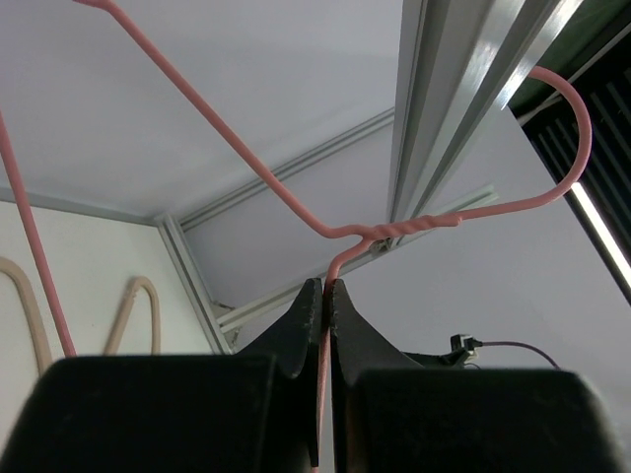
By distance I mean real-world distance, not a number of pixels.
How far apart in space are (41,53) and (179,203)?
1.878 feet

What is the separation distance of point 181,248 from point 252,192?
0.815 ft

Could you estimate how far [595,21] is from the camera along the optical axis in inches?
62.49

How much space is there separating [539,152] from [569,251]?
2364 millimetres

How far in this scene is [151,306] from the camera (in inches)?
29.47

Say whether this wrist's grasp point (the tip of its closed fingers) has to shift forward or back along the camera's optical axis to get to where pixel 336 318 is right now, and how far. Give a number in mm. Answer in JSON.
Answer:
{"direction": "back", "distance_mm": 48}

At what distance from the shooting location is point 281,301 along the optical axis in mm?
879

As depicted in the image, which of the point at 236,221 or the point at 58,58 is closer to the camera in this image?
the point at 58,58

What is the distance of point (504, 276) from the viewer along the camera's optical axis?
96.3 centimetres

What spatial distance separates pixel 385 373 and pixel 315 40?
2.022 feet

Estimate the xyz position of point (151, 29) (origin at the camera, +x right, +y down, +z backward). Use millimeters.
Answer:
(-186, -229, -420)

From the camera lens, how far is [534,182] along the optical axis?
0.97 m

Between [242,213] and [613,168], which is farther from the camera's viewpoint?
[613,168]

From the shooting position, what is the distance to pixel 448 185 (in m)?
0.99

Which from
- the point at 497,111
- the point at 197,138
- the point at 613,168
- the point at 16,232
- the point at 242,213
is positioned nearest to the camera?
the point at 497,111

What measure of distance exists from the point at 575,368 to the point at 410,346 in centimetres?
39.6

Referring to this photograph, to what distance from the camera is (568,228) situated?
0.95 meters

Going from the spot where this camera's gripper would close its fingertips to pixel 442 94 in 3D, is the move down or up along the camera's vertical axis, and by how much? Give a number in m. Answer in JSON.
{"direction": "up", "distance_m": 0.061}

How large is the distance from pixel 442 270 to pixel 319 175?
0.41 meters

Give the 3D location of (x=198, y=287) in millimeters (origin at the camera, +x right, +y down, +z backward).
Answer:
(-289, 119, -912)

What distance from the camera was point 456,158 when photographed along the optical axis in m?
0.20

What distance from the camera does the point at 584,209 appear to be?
2.71 metres

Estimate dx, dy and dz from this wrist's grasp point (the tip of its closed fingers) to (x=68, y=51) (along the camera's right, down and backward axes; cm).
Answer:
(-26.8, -21.5, -25.3)

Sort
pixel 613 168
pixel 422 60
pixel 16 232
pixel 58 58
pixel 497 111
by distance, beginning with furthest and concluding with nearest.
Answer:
pixel 613 168 → pixel 16 232 → pixel 58 58 → pixel 497 111 → pixel 422 60

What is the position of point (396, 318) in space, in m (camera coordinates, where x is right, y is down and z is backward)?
(0.196, 0.210, -0.992)

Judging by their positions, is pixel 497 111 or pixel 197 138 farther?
pixel 197 138

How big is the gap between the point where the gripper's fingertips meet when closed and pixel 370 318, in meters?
0.88
